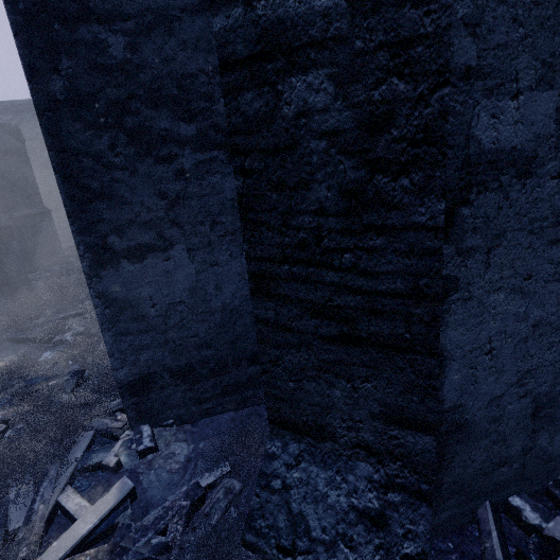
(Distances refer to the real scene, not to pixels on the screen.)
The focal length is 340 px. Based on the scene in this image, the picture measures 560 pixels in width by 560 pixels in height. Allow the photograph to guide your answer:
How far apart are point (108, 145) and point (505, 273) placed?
12.8 feet

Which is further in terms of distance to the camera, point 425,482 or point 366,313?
point 425,482

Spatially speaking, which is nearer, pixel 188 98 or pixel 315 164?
pixel 315 164

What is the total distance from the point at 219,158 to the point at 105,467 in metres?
3.93

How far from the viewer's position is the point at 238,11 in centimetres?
91

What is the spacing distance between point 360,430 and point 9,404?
6.45m

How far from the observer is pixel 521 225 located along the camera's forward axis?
232 cm

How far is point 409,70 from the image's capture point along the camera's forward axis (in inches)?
30.8

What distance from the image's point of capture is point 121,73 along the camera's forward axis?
3423mm

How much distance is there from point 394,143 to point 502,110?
1.72 metres

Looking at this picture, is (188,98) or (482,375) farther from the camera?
(188,98)

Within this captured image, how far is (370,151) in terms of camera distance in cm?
88

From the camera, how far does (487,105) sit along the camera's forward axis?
1983 mm

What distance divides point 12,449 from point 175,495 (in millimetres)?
2152

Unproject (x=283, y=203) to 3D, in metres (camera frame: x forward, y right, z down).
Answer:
(1.04, 0.01, -0.24)

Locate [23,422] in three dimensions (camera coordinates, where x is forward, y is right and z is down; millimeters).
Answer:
(4598, -3400, 1884)

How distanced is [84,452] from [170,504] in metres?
1.56

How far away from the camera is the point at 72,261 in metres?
14.0

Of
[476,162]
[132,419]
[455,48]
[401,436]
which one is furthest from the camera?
[132,419]

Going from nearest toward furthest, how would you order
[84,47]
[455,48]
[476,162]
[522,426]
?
[455,48]
[476,162]
[522,426]
[84,47]

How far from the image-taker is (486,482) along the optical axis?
3.12 m

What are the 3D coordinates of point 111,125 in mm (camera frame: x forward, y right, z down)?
(3540, -1780, -1641)

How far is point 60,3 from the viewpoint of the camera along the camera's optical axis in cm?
314
